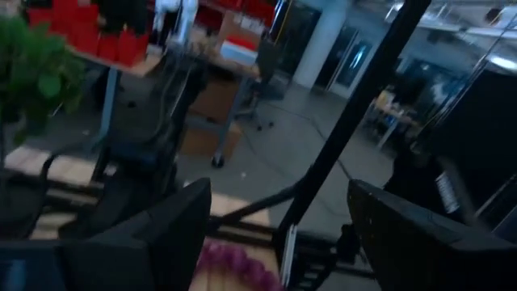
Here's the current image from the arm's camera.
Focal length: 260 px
**Question:** Which way is the plant from the hand, and how far along each of the hand's axes? Give it in centimeters. Tell me briefly.
**Answer:** Go 32.1cm left, 3.2cm up and 28.5cm forward.

